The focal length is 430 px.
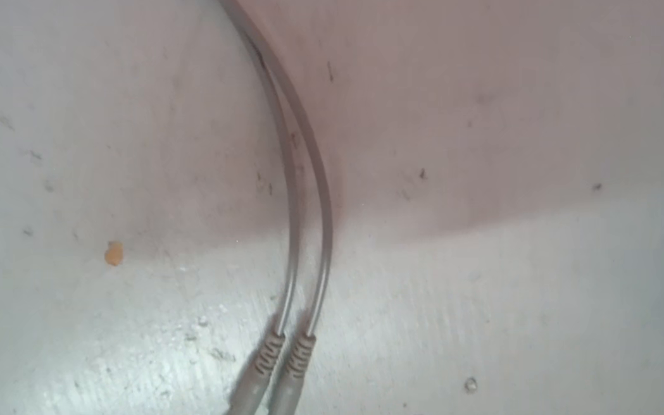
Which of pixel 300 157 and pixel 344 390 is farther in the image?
pixel 344 390

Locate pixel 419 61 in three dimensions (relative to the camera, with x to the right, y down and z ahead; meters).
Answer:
(0.024, -0.039, 0.127)

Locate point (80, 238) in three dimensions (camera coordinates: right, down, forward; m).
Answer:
(-0.078, 0.009, 0.122)

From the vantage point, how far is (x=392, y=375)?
15.1 cm

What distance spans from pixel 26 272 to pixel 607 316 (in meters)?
0.19

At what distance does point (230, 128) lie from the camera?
122 millimetres

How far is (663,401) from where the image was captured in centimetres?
17.0

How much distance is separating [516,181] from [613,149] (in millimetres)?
30

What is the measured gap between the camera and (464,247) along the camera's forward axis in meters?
0.14

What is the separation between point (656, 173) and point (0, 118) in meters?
0.20

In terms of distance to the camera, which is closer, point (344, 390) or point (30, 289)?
point (30, 289)

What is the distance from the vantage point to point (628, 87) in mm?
139

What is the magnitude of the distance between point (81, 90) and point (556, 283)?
158 millimetres

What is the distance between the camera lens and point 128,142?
0.12 meters

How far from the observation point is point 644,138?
0.14 meters

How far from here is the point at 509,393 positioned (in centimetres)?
16.0

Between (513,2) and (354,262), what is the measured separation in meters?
0.08

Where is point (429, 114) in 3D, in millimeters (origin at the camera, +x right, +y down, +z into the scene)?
(27, -26, 131)

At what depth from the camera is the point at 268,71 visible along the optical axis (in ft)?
0.39

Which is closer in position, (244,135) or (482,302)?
(244,135)
